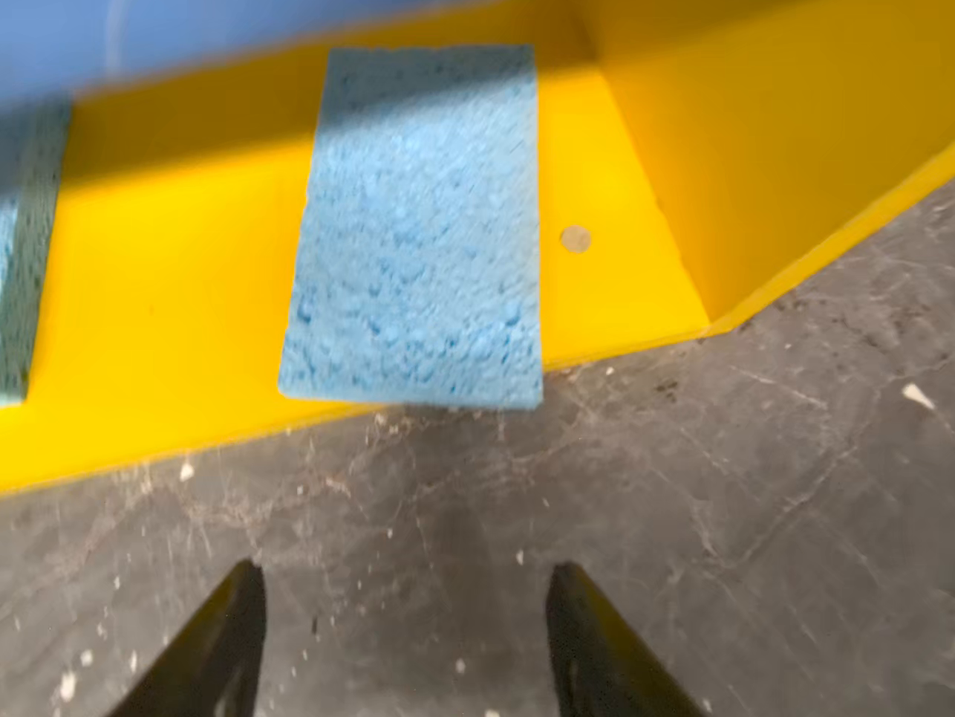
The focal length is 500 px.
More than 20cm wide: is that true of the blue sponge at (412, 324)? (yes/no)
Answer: No.
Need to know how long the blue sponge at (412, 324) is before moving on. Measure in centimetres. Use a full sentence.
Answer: In real life, the blue sponge at (412, 324) is about 11.9cm long.
